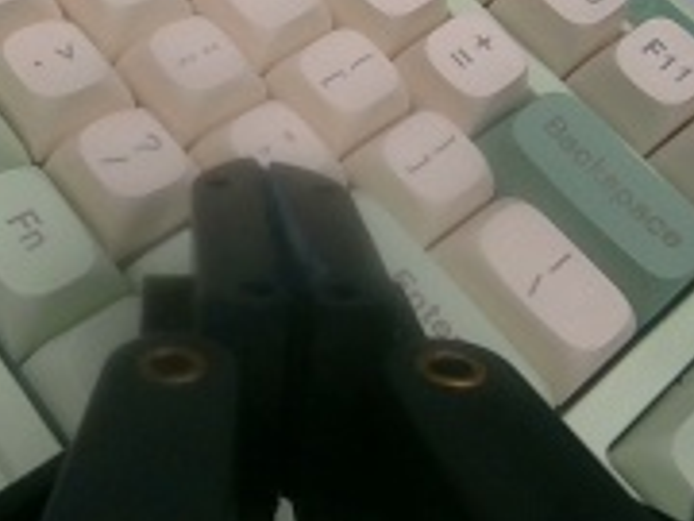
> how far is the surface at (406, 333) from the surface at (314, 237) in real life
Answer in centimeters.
About 1.4 cm
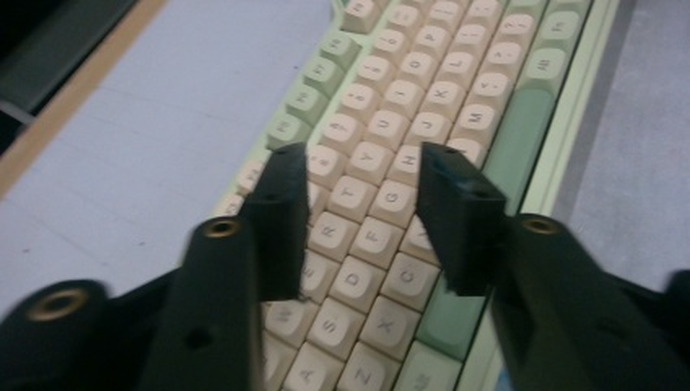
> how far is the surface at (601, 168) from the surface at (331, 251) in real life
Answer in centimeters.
About 12.5 cm
